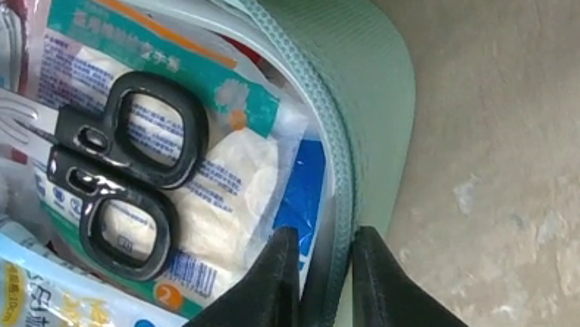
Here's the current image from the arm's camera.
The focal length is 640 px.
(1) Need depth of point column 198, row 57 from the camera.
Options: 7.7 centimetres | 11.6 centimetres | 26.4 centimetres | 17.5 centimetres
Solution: 17.5 centimetres
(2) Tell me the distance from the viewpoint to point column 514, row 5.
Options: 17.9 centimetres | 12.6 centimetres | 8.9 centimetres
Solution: 17.9 centimetres
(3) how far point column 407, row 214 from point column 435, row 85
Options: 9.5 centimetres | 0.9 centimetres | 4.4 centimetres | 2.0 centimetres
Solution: 4.4 centimetres
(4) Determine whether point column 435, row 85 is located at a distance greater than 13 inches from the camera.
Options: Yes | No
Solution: No
